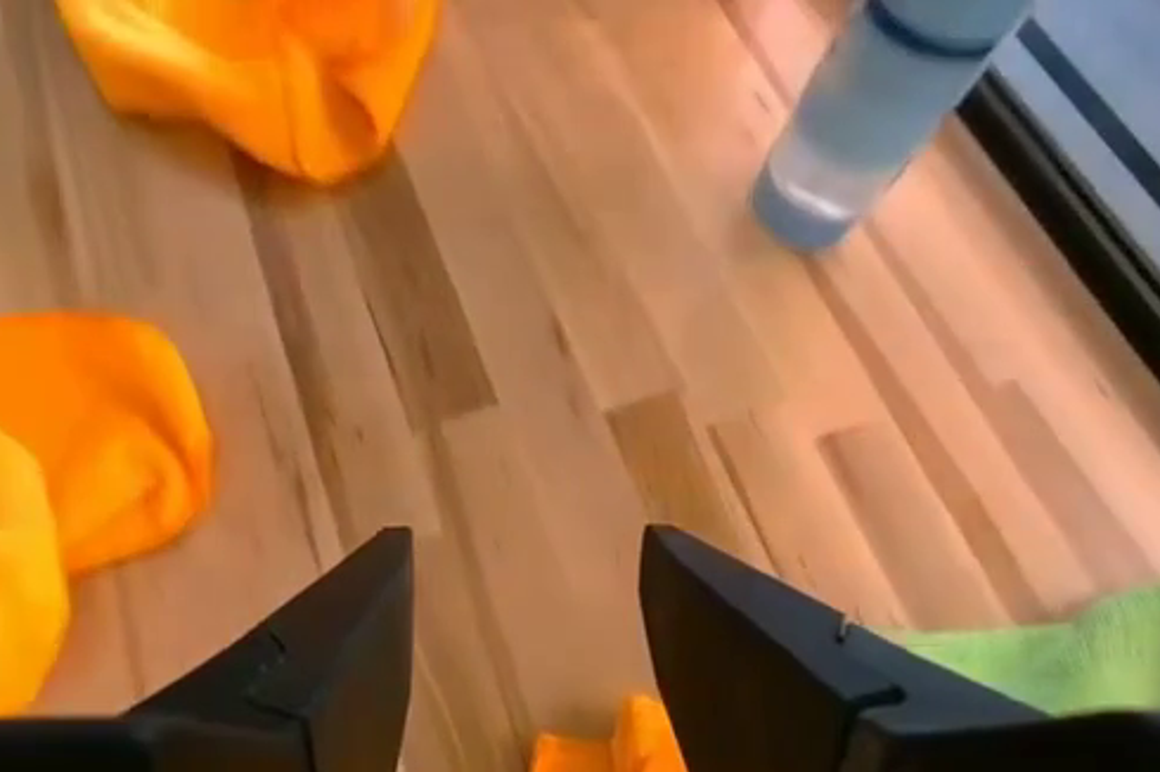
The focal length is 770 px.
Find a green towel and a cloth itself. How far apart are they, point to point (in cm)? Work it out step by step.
Green towel: at (1123, 659), depth ≈ 30.3 cm
Cloth itself: at (280, 69), depth ≈ 40.1 cm
Offset across the image ≈ 45.5 cm
Depth offset = 40.1 - 30.3 = 9.8 cm
Total distance = √(offset across the image² + depth offset²) = √(45.5² + 9.8²) = 46.5 cm
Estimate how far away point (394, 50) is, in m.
0.424
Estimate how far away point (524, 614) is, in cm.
32.4
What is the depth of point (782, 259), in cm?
40.3
